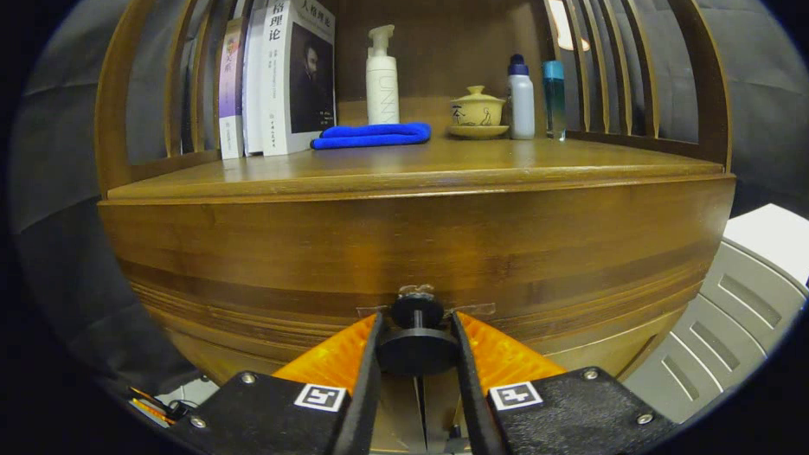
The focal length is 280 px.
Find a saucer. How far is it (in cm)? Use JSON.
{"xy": [479, 133], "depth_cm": 34.5}
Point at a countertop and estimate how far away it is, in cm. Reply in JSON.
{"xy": [416, 174], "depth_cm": 13.0}
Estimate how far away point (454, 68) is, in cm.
43.6
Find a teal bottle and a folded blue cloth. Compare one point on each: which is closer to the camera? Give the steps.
Teal bottle: pixel (554, 95), depth ≈ 36.6 cm
Folded blue cloth: pixel (371, 135), depth ≈ 31.3 cm
Depths: 31.3 < 36.6
Closer: folded blue cloth
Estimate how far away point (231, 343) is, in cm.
14.0
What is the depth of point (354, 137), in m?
0.310
